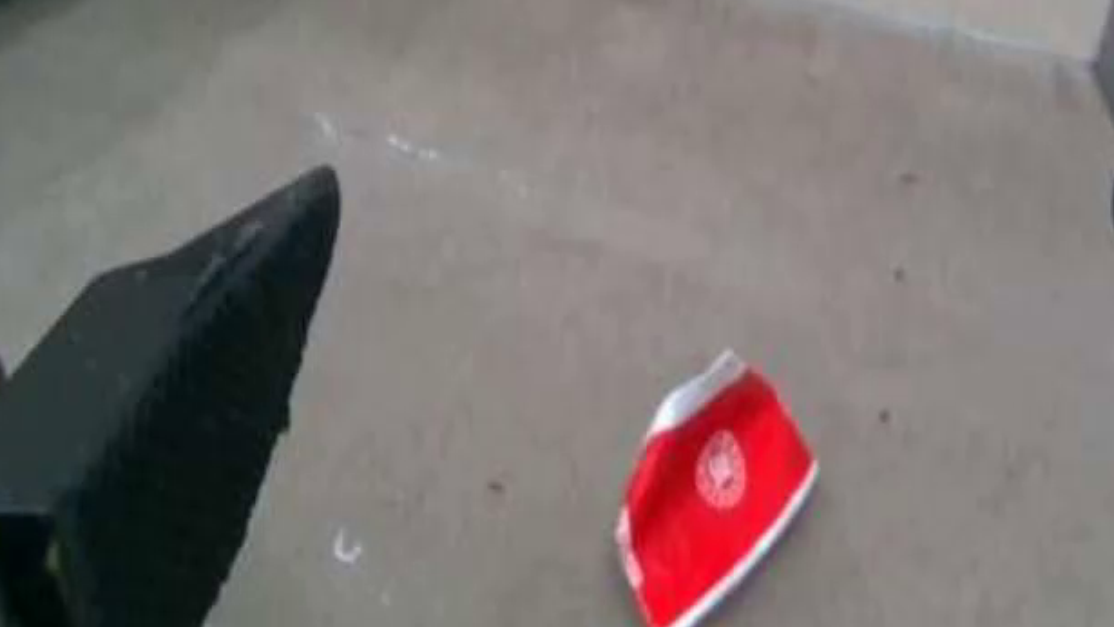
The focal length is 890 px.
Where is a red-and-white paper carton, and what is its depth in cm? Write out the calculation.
Location: (721, 477)
Opposite edges: (626, 573), (781, 406)
Apparent size = √((781 - 626)² + (573 - 406)²) = 228 px
Actual size ≈ 14.0 cm
Depth = focal length × actual size / apparent size = 890 × 14.0 / 228 = 54.6 cm
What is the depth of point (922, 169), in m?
0.892
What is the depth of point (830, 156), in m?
0.894
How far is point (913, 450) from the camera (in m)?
0.621
